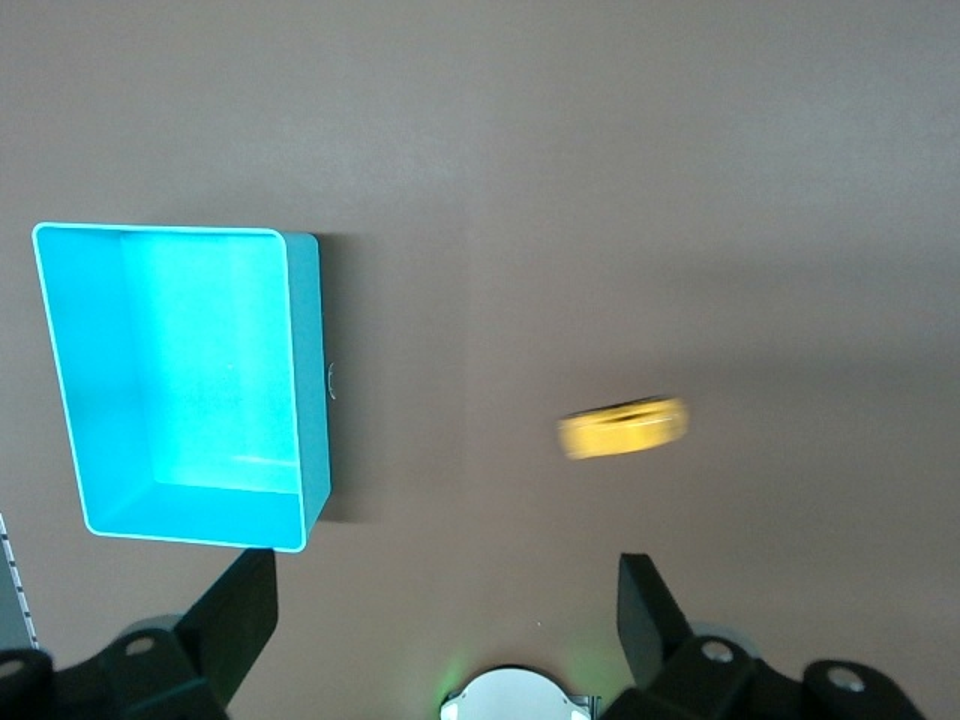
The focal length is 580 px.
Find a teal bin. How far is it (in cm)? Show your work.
Position in the image: (188, 329)
Opposite edges: (176, 227), (189, 542)
Size in pixels = √((189 - 176)² + (542 - 227)²) = 315 px
Real size ≈ 33.1 cm
Depth = focal length × real size / size in pixels = 580 × 33.1 / 315 = 60.9 cm
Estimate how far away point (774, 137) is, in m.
0.536
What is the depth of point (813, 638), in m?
0.670
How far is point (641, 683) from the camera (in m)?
0.126
